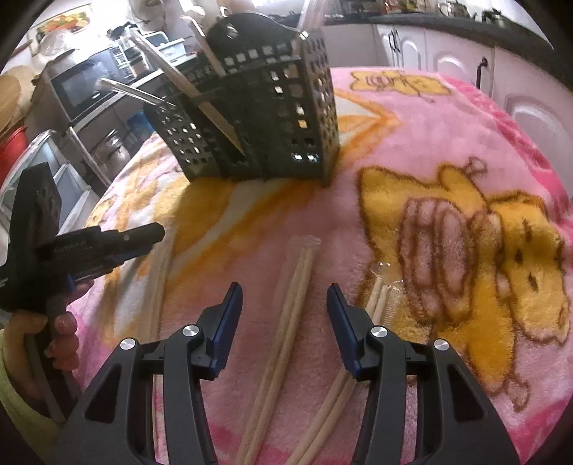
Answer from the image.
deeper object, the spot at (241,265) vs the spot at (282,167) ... the spot at (282,167)
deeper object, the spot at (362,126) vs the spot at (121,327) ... the spot at (362,126)
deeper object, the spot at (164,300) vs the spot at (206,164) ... the spot at (206,164)
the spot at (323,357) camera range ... 10.4 centimeters
